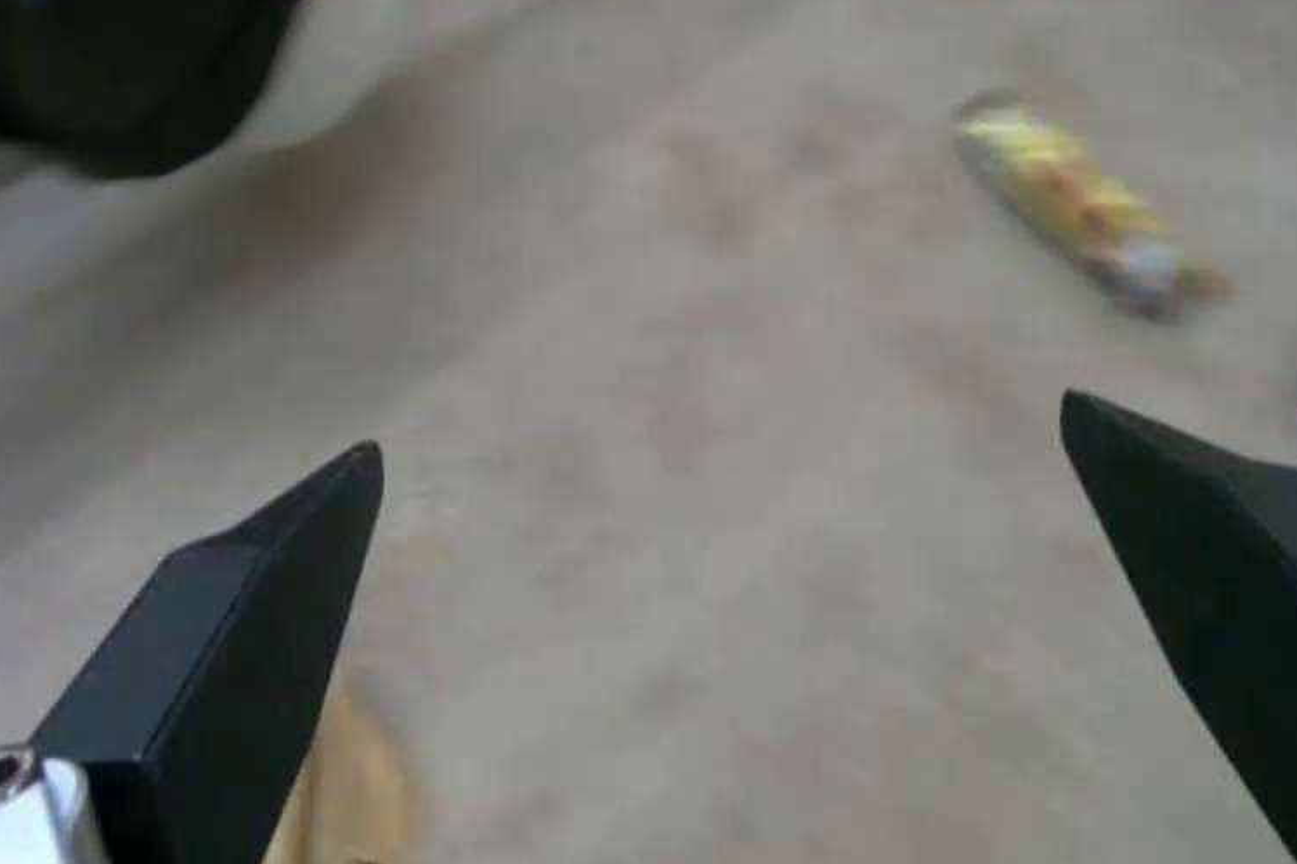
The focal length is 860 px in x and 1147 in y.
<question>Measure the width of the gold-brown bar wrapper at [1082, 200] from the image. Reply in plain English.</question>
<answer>Around 6.7 centimeters across.</answer>
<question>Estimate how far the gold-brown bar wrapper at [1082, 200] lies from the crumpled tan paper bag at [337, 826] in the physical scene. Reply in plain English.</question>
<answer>It comes to 59.5 centimeters.</answer>
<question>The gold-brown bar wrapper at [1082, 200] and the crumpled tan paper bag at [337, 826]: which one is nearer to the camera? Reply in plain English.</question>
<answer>The crumpled tan paper bag is nearer.</answer>
